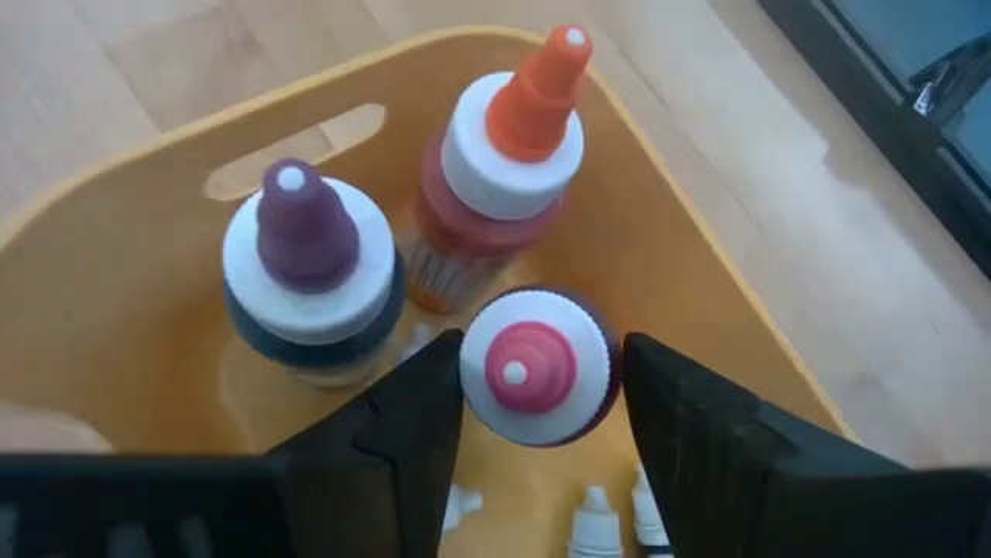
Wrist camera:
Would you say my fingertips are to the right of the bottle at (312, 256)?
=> yes
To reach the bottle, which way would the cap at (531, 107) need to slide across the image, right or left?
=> left
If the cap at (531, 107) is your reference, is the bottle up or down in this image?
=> down
